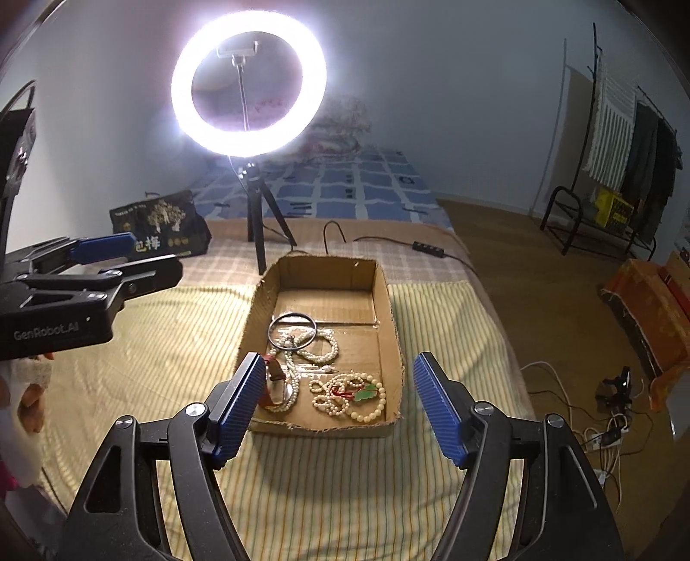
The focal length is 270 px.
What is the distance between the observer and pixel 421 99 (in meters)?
1.265

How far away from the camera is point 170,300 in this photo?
41.6 centimetres

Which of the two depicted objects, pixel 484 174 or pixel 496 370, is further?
pixel 484 174

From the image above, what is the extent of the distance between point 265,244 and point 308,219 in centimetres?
14.3

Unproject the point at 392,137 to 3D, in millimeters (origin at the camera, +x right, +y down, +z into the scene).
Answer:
(330, -936, 1456)

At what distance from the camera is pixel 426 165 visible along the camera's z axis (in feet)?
5.099

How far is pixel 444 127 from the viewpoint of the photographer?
1.371m

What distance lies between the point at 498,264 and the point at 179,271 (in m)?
1.331

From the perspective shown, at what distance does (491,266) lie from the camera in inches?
44.11

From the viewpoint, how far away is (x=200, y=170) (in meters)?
1.059

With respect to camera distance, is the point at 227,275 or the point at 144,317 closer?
the point at 144,317

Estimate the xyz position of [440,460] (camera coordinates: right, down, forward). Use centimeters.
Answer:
(11.3, 19.6, 23.7)

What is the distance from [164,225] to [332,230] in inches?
15.23

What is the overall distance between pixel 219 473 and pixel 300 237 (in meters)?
0.482

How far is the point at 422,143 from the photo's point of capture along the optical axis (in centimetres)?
146.0

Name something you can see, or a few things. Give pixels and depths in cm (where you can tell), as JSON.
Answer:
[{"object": "open brown cardboard box", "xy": [386, 310], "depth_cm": 35.0}, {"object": "glowing ring light", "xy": [249, 84]}]

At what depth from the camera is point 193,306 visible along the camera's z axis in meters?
0.407

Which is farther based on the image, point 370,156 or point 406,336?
point 370,156
